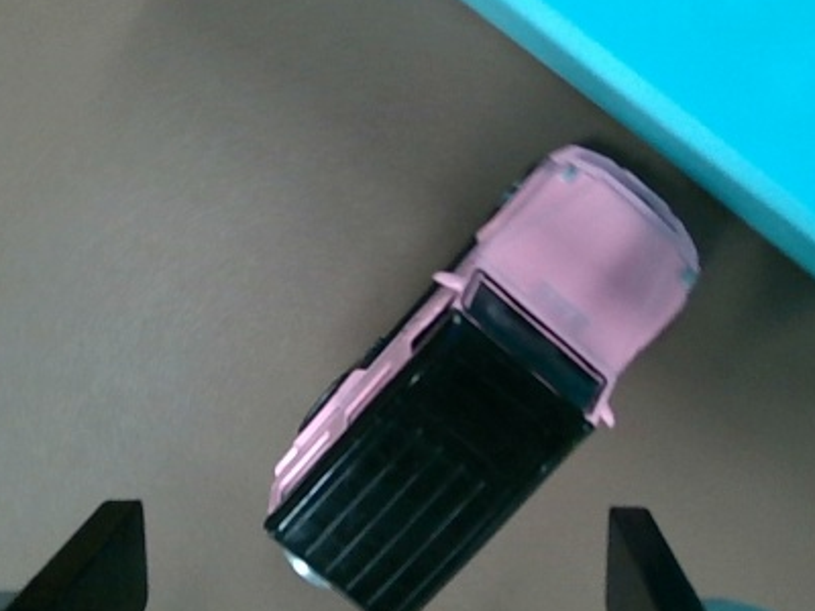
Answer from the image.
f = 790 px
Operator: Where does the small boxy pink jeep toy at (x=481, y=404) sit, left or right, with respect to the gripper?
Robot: right
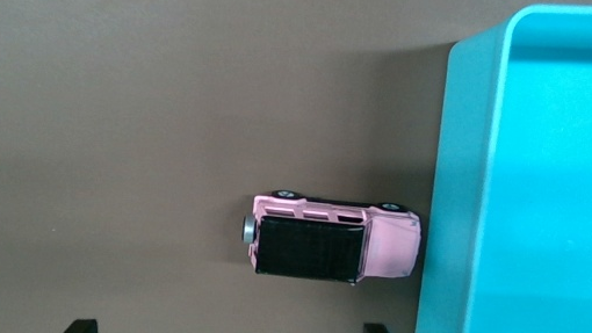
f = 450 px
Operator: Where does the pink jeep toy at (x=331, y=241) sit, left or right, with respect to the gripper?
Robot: right
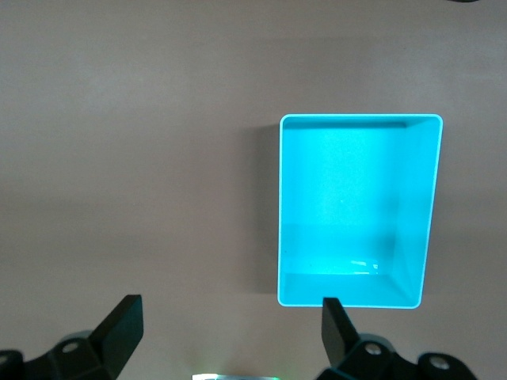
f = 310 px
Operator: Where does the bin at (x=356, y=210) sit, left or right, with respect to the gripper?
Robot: right
